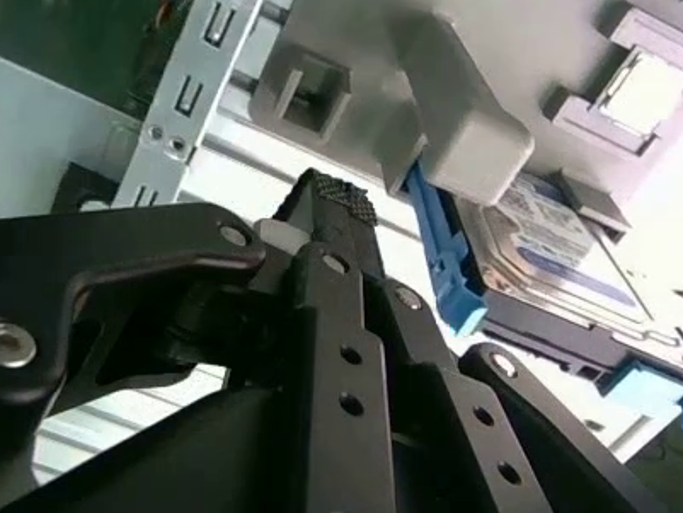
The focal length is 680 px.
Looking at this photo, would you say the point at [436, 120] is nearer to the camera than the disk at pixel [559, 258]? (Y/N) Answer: Y
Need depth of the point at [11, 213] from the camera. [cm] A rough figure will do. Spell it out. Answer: Twenty-two centimetres
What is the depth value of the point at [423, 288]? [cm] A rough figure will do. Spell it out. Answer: Forty-three centimetres
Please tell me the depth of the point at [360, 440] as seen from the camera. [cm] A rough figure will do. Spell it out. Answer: Eight centimetres
